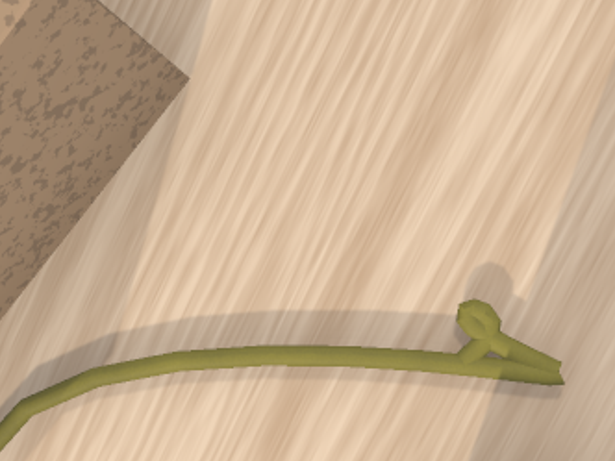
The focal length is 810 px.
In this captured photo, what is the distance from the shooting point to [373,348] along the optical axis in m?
0.245

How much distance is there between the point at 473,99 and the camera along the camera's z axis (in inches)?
9.83

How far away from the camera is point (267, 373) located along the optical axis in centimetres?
25.5

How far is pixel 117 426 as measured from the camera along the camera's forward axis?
0.261 metres

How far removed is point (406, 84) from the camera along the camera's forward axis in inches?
9.97

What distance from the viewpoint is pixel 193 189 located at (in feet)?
0.859

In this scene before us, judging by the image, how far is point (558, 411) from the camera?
24.0 cm

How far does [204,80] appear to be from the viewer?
0.263 m
